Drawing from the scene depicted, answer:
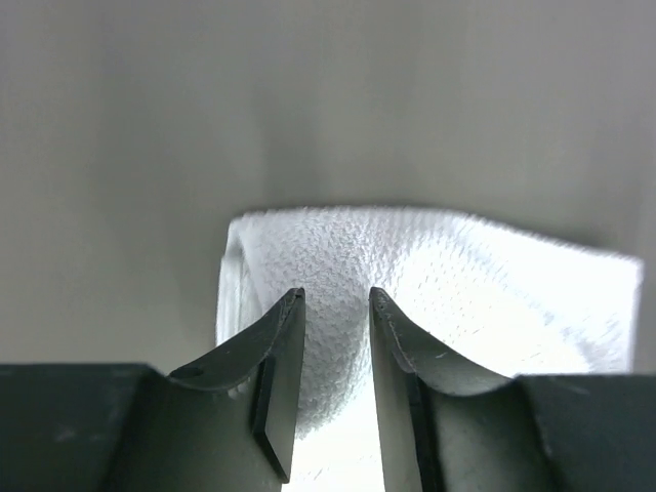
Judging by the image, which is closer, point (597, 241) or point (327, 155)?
point (327, 155)

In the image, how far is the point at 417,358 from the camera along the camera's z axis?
0.084 meters

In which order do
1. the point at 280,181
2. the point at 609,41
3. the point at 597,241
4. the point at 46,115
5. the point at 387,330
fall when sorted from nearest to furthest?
the point at 387,330, the point at 46,115, the point at 280,181, the point at 609,41, the point at 597,241

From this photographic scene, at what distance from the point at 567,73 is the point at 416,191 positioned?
0.108 meters

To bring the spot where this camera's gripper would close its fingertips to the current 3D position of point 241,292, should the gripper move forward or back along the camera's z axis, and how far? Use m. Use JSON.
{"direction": "forward", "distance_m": 0.020}

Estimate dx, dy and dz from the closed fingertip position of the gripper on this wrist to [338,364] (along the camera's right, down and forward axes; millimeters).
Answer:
(1, 32, 23)

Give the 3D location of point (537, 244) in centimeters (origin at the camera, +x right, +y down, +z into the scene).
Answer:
(10.8, -0.1, 21.0)

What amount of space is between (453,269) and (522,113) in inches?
3.67

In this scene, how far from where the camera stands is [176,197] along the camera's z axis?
15.9 cm

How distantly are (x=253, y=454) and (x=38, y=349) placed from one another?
13.8 centimetres

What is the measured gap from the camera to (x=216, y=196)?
0.540 feet

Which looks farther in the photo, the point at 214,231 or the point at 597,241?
the point at 597,241

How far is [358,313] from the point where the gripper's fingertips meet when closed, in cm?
2.7

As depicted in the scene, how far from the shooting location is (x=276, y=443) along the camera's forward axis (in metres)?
0.080

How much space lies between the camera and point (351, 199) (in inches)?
7.32

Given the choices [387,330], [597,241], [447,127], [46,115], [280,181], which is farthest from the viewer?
[597,241]

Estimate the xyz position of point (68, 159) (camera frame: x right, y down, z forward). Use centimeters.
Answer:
(-9.6, -3.2, 14.3)

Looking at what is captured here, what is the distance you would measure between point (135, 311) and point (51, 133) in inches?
2.87

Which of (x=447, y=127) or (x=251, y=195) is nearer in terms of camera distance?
(x=251, y=195)

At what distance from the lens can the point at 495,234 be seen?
201 millimetres

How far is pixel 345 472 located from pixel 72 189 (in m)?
0.188

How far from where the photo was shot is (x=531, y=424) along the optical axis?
31 mm

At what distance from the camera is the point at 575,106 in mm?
220

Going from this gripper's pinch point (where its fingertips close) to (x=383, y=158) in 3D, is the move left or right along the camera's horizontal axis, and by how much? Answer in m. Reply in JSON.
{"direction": "right", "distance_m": 0.023}

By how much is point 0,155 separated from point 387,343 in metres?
0.144

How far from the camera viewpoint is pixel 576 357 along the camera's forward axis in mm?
206

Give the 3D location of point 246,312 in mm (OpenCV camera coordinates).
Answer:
(-37, 28, 170)
